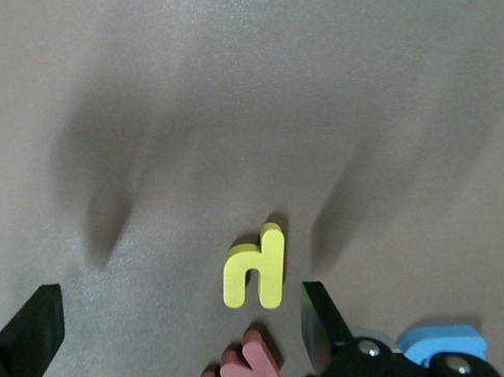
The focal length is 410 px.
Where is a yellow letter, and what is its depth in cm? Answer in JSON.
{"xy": [245, 257], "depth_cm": 15.6}
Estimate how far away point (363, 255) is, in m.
0.163
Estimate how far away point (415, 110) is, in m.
0.151
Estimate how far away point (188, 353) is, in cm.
17.4
